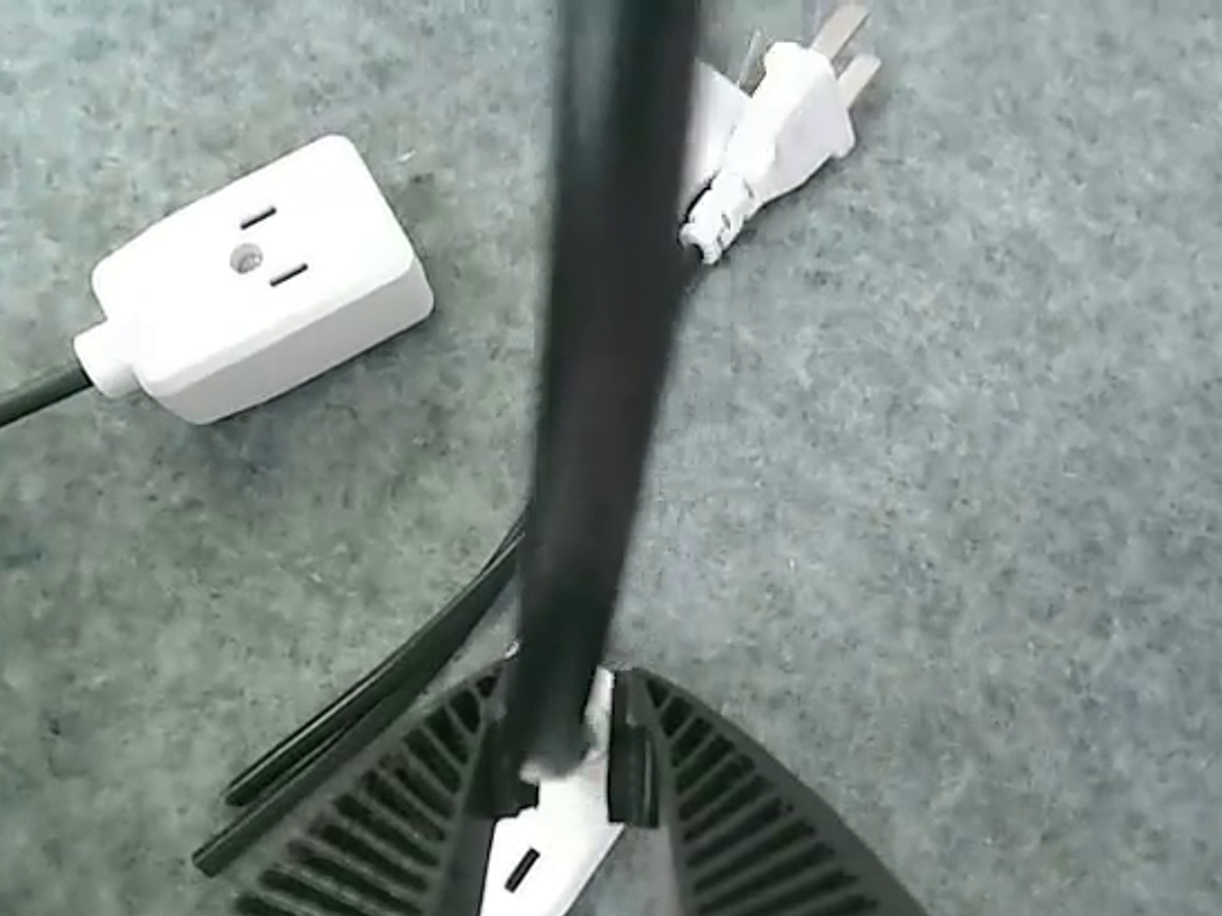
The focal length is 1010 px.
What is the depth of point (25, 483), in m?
0.176
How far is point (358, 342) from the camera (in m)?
0.177
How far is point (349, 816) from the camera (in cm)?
9.9
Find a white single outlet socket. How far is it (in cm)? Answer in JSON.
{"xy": [255, 280], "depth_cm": 16.2}
